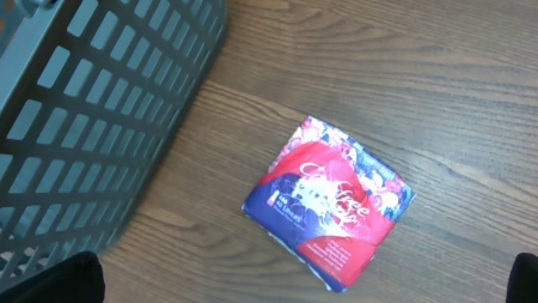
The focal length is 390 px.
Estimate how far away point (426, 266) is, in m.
0.403
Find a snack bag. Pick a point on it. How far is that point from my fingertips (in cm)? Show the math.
Where the fingertips would meet: at (295, 275), depth ≈ 9.5 cm
Snack bag: at (328, 201), depth ≈ 36.9 cm
Ahead = object depth − fingertip depth = 36.9 − 9.5 = 27.4 cm
Right of the fingertips ≈ 2.9 cm
Down from the fingertips ≈ 2.7 cm
Total distance = √(ahead² + right² + down²) = √(27.4² + 2.9² + 2.7²) = 27.7 cm
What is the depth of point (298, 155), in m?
0.386
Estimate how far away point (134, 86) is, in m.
0.323
